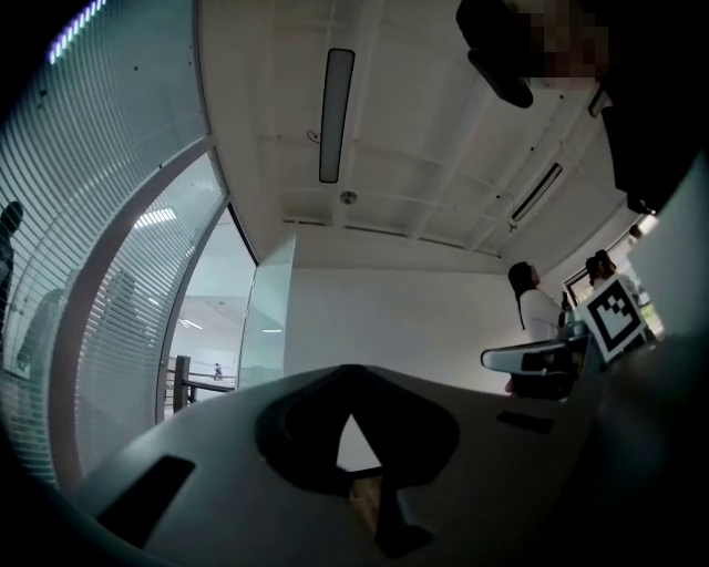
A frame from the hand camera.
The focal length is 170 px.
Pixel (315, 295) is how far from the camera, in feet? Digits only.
6.7
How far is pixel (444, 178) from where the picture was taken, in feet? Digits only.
6.4
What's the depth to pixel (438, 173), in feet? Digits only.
6.6
